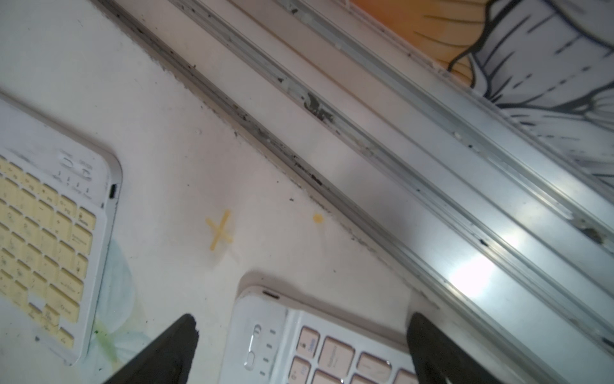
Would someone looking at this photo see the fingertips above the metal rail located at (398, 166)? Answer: no
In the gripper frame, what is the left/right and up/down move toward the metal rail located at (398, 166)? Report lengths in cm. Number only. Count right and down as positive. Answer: (4.7, -5.5)
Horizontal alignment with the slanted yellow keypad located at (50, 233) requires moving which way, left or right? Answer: left
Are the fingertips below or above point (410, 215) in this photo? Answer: below
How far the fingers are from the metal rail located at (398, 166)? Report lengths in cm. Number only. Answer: 8.2
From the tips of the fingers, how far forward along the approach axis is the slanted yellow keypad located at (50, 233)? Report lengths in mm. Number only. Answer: 63
